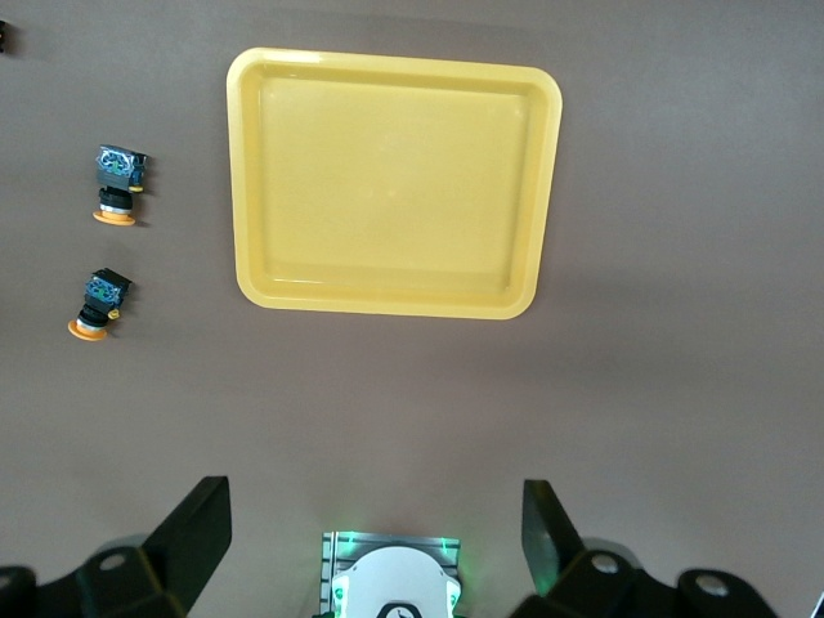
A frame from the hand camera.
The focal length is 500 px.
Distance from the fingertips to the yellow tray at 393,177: 43.3 cm.
